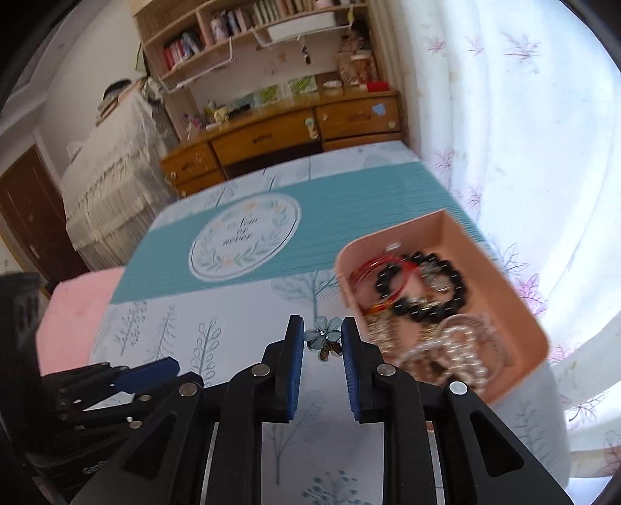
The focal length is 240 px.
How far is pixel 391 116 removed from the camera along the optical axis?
0.78m

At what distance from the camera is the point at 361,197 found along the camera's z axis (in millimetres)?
349

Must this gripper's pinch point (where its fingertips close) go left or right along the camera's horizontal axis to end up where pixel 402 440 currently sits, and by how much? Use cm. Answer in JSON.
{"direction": "right", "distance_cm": 2.0}

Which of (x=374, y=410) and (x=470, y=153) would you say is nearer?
(x=374, y=410)

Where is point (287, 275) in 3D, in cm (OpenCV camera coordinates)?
(-3.9, 0.9, 27.8)

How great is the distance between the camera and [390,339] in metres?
0.19

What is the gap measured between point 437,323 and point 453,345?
0.105ft

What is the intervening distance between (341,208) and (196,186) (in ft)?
3.47

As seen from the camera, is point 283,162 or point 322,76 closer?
point 283,162

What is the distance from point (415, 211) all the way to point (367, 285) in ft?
0.47

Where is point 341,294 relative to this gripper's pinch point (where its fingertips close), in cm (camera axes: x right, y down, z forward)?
(2.0, -0.9, 11.2)

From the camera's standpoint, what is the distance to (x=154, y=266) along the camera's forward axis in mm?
379

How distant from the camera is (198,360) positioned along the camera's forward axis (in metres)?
0.23

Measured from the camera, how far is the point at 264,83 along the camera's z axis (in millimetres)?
1097

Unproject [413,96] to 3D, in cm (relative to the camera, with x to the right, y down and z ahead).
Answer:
(28.5, -52.9, 55.3)

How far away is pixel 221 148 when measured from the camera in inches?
36.41

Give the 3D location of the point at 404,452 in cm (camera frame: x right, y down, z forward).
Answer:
(2.1, 4.5, 4.3)

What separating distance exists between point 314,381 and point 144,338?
0.26m

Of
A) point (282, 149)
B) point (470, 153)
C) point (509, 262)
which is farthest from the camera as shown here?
point (282, 149)

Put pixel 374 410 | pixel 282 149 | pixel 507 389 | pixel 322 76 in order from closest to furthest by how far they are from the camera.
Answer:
pixel 374 410
pixel 507 389
pixel 282 149
pixel 322 76

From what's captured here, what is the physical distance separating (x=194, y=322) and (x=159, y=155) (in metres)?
1.30

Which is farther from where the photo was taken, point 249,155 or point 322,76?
point 322,76

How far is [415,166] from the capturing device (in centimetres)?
38.2

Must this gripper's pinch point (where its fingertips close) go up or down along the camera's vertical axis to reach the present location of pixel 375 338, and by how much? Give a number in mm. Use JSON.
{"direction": "down", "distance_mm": 25}

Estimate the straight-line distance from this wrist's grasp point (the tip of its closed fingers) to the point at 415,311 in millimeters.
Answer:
96

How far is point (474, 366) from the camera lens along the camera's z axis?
0.432 feet

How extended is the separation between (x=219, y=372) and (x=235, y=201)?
34.8 cm
